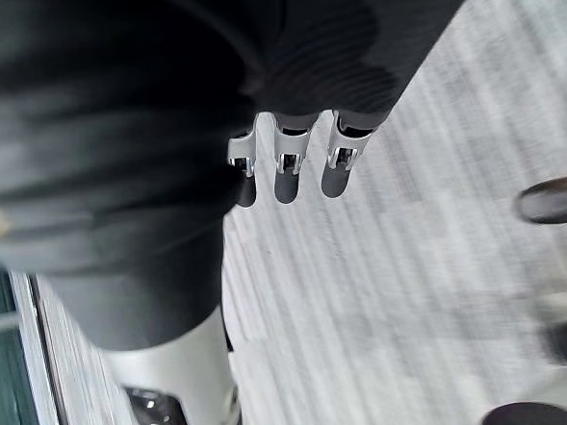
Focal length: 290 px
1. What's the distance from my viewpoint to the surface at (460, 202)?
Depth: 21.8 inches.
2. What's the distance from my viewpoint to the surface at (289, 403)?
Depth: 32.6 inches.
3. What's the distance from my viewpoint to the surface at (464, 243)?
Depth: 21.9 inches.
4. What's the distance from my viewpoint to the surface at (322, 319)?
Depth: 29.4 inches.
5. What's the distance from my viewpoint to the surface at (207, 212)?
Depth: 2.2 inches.
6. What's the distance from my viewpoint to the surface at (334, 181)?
Depth: 6.9 inches.
